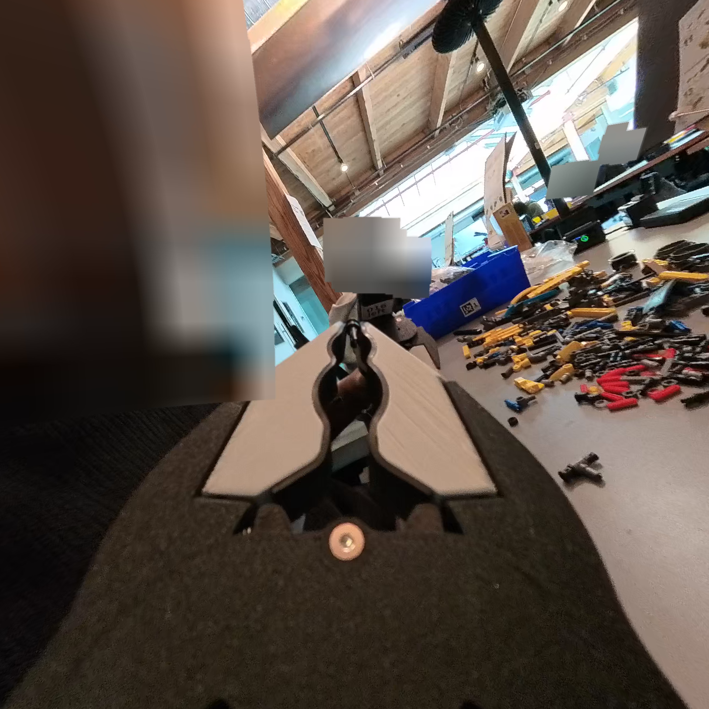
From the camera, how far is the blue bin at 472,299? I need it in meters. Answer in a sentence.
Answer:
Seen from the camera, the blue bin at 472,299 lies at a depth of 0.69 m.
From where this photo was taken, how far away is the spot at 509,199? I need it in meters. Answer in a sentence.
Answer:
The distance from the camera to the spot at 509,199 is 1.30 m.
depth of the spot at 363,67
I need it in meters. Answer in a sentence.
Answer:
In camera coordinates, the spot at 363,67 has a depth of 3.42 m.
